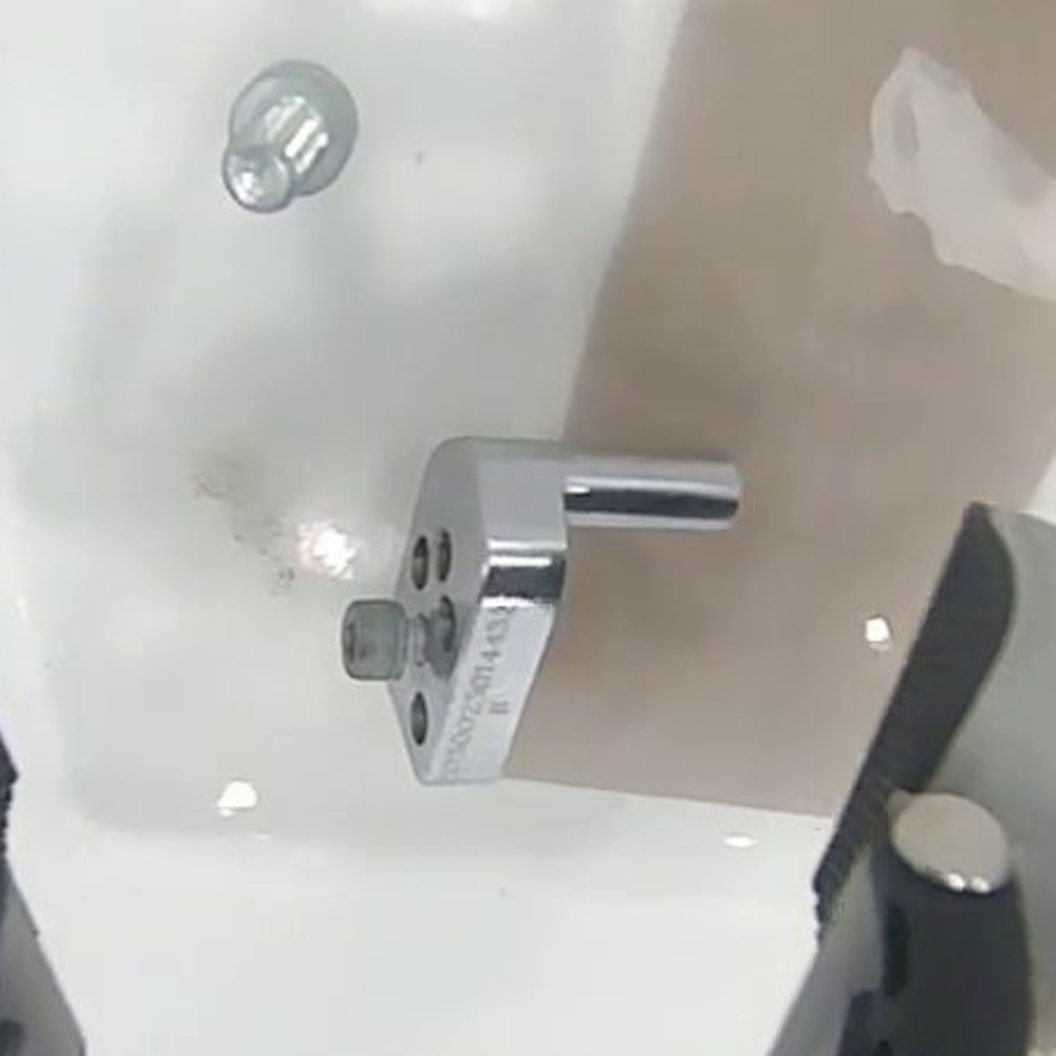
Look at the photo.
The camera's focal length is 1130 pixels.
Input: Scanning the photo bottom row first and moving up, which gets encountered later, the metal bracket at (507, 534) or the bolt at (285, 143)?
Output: the bolt
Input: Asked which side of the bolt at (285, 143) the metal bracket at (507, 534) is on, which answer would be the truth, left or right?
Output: right
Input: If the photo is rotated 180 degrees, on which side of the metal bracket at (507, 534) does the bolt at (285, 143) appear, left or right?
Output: right
